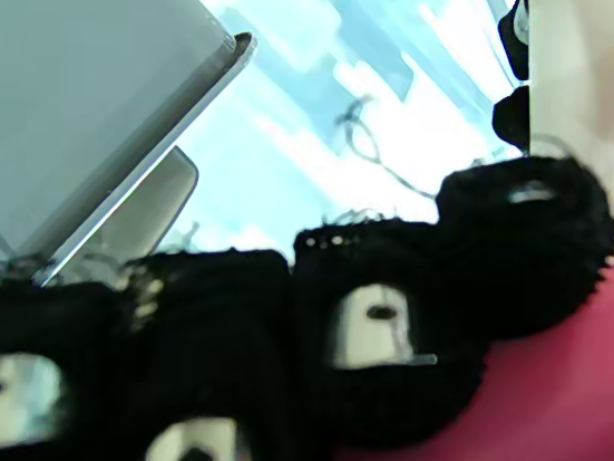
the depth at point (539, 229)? The depth is 8.4 centimetres.
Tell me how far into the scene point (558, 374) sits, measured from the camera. It's roughly 8.5 centimetres from the lens.
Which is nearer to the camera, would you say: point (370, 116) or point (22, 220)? That would be point (22, 220).
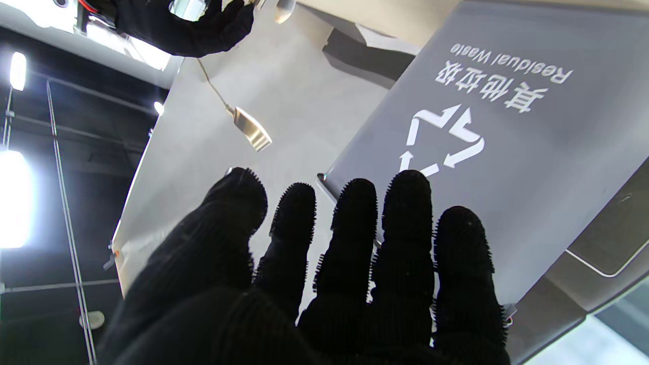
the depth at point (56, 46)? The depth is 447.1 centimetres.
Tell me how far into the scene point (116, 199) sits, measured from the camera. It's roughly 353.0 centimetres from the lens.
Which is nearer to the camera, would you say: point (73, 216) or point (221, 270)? That would be point (221, 270).
